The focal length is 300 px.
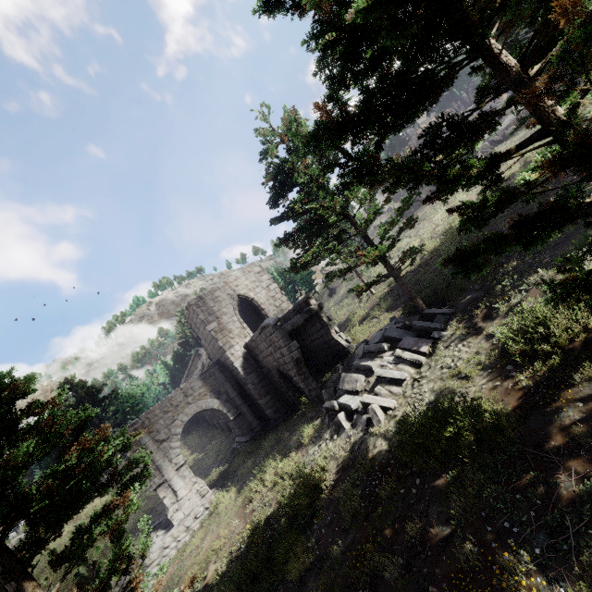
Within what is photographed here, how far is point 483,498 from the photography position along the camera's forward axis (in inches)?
192

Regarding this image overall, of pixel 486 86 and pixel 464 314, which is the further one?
pixel 464 314

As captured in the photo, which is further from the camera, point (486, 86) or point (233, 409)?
point (233, 409)

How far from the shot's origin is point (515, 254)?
11078 millimetres

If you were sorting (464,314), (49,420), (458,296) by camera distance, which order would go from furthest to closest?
(458,296) → (464,314) → (49,420)

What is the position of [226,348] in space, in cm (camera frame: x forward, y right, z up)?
(1903, -449, -336)

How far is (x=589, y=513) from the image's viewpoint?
367 centimetres

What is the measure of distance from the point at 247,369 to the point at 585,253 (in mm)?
17855

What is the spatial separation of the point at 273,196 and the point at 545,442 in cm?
1149

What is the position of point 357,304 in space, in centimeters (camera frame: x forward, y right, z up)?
(2517, 523, -75)

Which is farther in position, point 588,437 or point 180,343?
point 180,343

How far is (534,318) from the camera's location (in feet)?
22.6

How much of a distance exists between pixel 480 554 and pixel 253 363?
52.6 ft

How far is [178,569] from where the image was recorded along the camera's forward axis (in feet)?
44.0

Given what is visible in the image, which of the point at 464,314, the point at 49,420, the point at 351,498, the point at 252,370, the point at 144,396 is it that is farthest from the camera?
the point at 144,396

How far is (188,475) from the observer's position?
58.1ft

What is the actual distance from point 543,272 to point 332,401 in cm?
838

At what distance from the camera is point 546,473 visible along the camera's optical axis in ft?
14.6

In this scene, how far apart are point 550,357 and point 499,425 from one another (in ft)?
6.20

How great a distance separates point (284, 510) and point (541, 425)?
775 centimetres

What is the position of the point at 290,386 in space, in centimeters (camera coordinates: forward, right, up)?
(1753, -30, -534)

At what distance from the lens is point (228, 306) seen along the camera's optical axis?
20.1 meters

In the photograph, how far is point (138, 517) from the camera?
74.9 feet
